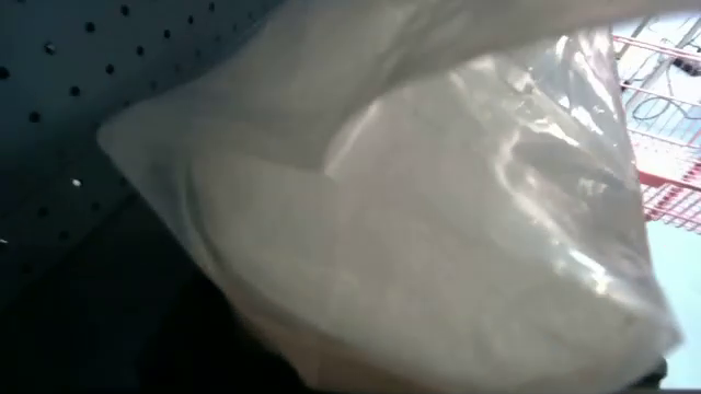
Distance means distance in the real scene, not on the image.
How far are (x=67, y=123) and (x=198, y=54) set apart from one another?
4.49 inches

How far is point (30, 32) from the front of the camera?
0.18 m

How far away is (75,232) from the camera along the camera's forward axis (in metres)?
0.24

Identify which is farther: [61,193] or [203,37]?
[203,37]

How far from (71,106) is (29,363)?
14.6cm

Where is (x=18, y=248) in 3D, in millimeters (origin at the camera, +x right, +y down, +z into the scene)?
(-192, 27, 212)

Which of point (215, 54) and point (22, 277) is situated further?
point (215, 54)

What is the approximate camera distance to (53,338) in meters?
0.21

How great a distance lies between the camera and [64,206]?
9.00 inches

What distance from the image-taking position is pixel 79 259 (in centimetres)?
23.6

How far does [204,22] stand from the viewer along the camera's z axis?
283 millimetres

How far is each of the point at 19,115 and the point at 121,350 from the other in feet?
0.46

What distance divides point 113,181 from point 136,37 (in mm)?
98

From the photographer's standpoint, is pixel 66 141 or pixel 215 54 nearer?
pixel 66 141

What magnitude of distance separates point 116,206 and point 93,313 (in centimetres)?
7.9

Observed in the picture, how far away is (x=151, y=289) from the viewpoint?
234mm

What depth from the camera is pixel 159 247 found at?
250mm

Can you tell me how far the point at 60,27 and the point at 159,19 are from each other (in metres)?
0.07

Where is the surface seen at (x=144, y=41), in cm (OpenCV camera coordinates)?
(-13.6, -10.8, 24.1)

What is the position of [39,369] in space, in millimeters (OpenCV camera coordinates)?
(-168, 91, 199)

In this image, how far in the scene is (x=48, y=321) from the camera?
0.698 feet
